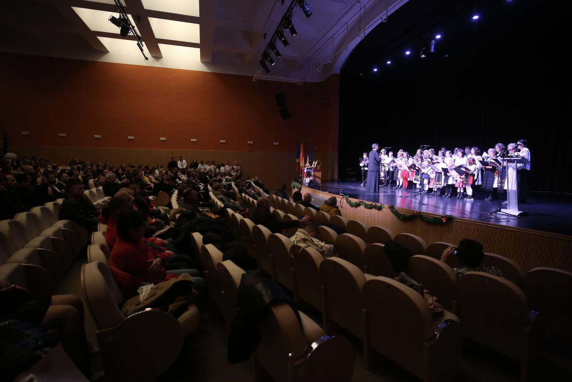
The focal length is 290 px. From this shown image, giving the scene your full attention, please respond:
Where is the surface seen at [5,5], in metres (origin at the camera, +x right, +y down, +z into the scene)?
(-9.31, -6.14, 9.52)

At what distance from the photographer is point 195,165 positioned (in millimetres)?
13539

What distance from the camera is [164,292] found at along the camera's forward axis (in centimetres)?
188

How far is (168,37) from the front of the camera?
11.8m

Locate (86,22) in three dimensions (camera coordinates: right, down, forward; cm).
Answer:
(-715, -604, 1030)

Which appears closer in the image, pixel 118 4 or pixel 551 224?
pixel 551 224

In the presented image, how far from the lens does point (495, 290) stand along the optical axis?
1848 millimetres

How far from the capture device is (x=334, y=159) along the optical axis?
15117mm

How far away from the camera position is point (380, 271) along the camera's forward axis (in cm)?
257

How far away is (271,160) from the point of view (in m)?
15.4

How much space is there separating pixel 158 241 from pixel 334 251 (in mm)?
2062

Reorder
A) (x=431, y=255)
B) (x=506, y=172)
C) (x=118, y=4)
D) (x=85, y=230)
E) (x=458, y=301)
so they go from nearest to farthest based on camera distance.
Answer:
(x=458, y=301) → (x=431, y=255) → (x=85, y=230) → (x=506, y=172) → (x=118, y=4)

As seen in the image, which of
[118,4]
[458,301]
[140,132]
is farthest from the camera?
[140,132]

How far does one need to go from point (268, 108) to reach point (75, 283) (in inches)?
522

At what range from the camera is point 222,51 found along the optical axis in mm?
13977

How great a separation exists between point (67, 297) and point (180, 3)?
1019cm

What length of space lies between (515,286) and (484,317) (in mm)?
313

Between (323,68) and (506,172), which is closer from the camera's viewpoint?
(506,172)

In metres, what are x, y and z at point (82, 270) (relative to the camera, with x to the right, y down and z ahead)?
(-1.12, 0.44, 1.59)

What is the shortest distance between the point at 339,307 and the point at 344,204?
198 inches

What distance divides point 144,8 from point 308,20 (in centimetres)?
565

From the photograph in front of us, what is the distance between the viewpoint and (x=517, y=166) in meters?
5.49

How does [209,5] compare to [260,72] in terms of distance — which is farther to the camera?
[260,72]
